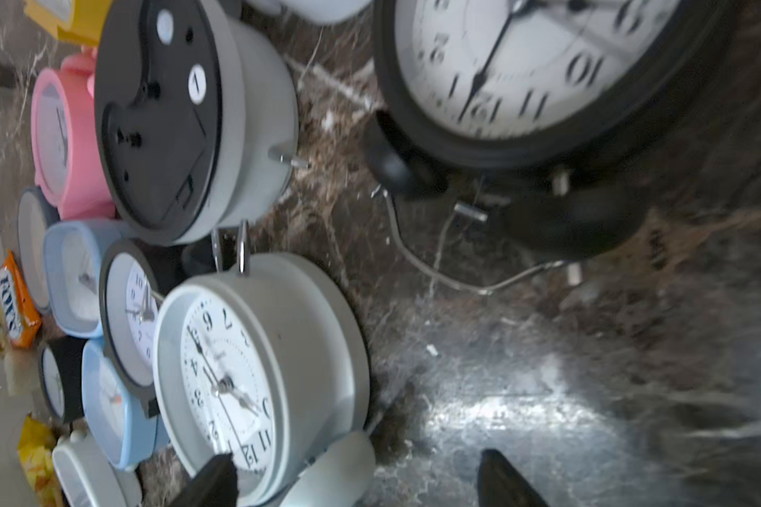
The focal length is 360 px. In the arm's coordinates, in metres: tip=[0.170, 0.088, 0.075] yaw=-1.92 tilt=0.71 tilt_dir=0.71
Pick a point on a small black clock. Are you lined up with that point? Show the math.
Small black clock: pixel (530, 41)
Spot straight below the gripper: (458, 376)
Error right in the image: about 0.031 m
Error up in the image: about 0.100 m
Image right, in the arm's axes = (cos(yaw), sin(yaw)) = (cos(-1.92), sin(-1.92)) = (-0.342, -0.940)
Image up, in the arm's axes = (-sin(yaw), cos(yaw)) = (0.940, -0.342)
Move = error right * image right + error up * image up = 0.031 * (-0.342, -0.940) + 0.100 * (0.940, -0.342) = (0.083, -0.063) m
Target = tip + move = (0.170, 0.088) + (0.083, -0.063) = (0.253, 0.025) m
Distance to move = sqrt(0.083^2 + (-0.063)^2) = 0.104 m
Lined up (within 0.02 m)? 0.104 >= 0.02, so no
